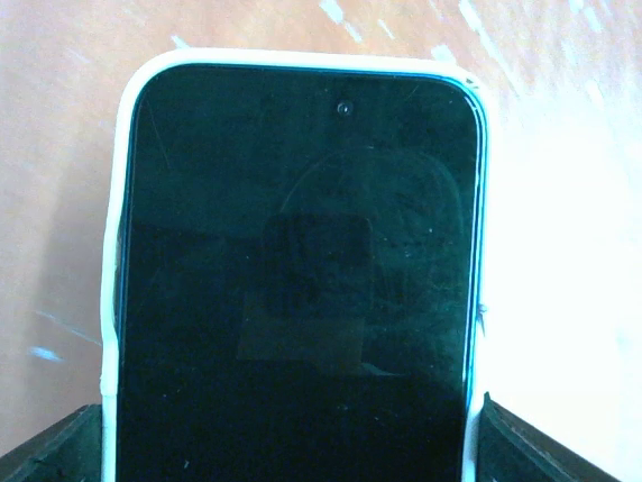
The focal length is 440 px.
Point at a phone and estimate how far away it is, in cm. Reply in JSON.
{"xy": [294, 241], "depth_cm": 8.3}
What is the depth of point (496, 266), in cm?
14.9
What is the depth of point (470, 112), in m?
0.083
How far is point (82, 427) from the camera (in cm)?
7.6
